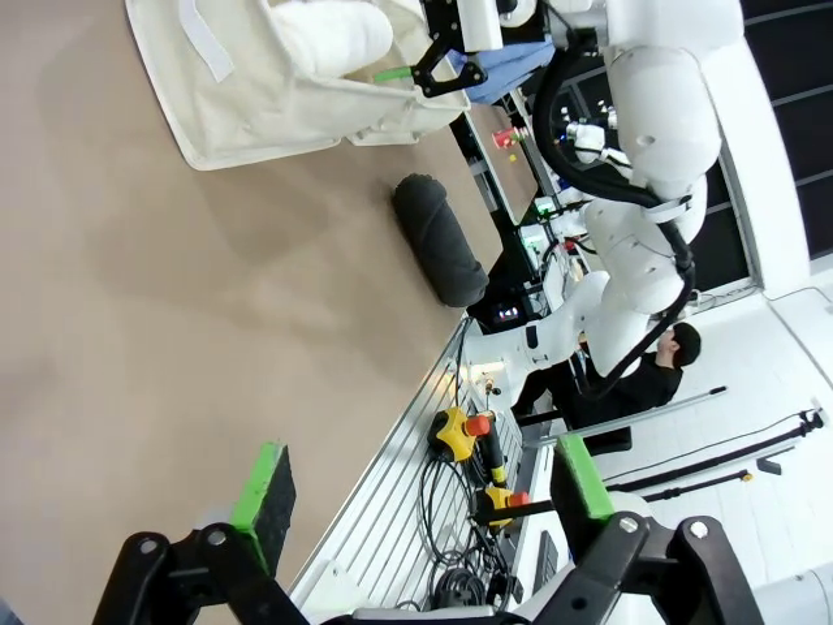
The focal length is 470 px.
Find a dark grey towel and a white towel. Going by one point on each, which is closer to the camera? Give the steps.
Dark grey towel: at (458, 279), depth ≈ 69.2 cm
White towel: at (333, 38), depth ≈ 36.5 cm
Compare the depths: 36.5 < 69.2
Answer: white towel
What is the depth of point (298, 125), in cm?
40.1
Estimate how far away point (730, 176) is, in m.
3.458
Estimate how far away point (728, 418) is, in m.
2.702
